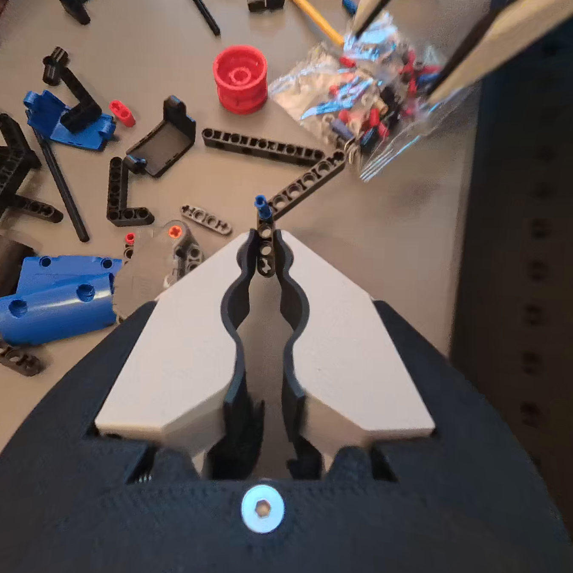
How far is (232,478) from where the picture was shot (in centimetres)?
16.1

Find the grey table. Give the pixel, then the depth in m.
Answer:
[334, 241], 0.188 m

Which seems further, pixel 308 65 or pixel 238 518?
pixel 308 65

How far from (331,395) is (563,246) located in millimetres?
163

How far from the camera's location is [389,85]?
20.2cm

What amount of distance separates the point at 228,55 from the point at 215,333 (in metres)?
0.179

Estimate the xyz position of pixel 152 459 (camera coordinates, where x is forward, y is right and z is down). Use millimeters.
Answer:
(60, -24, 30)

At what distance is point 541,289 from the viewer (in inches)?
6.55

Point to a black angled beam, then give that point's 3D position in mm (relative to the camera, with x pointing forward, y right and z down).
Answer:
(303, 182), at (158, 7, -49)

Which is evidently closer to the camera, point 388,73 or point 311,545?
point 311,545

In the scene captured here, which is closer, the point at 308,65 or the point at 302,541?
the point at 302,541

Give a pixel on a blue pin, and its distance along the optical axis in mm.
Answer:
(261, 204), 141 mm

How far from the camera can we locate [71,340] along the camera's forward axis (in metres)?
0.170

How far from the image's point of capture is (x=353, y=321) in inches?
3.54

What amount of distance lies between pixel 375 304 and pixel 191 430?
0.185 feet

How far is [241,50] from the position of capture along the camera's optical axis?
18.9 cm

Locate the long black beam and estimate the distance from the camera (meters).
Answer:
(261, 145), 0.194 meters

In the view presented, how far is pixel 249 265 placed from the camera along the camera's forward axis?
0.388 ft

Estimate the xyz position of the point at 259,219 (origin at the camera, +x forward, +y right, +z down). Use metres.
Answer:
(0.147, -0.012, -0.029)

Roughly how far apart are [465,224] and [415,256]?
3.4 cm

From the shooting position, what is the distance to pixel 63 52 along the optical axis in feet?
0.653
